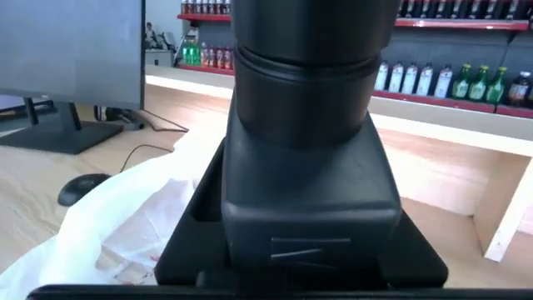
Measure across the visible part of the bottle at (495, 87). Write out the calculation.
Actual size: about 20.4 cm
Edges: (492, 103), (500, 67)
Apparent size = sqrt((500 - 492)^2 + (103 - 67)^2) = 37 px
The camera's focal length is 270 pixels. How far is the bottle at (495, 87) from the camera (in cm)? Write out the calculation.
Depth = focal length * actual size / apparent size = 270 * 20.4 / 37 = 148.9 cm
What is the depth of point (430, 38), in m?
1.65
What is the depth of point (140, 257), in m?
0.30
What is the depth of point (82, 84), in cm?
57.5
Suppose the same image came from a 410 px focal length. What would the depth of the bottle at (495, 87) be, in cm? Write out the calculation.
Depth = focal length * actual size / apparent size = 410 * 20.4 / 37 = 226.1 cm
